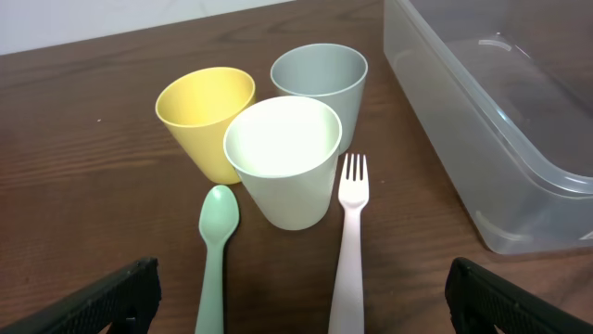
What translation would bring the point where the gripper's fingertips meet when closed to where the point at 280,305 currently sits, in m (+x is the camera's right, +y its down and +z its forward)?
(-0.012, 0.062, 0.112)

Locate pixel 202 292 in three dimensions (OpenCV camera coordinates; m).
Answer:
(-0.069, 0.089, 0.214)

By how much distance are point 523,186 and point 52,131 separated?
477 millimetres

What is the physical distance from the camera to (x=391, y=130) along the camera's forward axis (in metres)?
0.305

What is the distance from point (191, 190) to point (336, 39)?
0.996ft

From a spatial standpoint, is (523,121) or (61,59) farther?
(61,59)

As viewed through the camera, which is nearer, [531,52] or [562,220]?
[562,220]

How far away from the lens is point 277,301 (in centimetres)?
20.9

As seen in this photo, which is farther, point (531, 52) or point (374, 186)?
point (531, 52)

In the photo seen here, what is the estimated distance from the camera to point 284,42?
0.448 meters

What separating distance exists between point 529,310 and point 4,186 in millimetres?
437

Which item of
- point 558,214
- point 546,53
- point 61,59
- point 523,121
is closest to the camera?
point 558,214

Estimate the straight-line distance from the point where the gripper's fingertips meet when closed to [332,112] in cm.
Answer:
13.1

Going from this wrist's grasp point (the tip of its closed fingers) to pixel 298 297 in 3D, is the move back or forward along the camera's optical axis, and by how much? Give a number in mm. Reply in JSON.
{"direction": "forward", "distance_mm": 114}

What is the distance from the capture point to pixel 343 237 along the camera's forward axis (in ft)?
0.763

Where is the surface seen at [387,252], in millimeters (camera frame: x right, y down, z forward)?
(66, 63, 223)

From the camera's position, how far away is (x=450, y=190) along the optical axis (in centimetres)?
25.3

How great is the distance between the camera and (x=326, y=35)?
1.474ft

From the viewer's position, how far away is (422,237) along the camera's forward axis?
22.9 centimetres

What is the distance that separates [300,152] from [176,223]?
0.410 ft

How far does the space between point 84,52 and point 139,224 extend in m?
0.407

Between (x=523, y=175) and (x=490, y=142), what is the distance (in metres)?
0.031

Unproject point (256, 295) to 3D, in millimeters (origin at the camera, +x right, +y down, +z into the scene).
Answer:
(-30, 91, 213)

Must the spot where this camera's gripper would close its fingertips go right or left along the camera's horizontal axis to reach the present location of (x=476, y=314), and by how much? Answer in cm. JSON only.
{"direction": "right", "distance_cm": 4.6}

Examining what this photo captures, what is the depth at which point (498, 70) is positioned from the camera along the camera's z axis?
0.349m

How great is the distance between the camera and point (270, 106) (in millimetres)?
219

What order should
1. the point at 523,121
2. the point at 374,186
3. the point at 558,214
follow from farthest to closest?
the point at 523,121, the point at 374,186, the point at 558,214
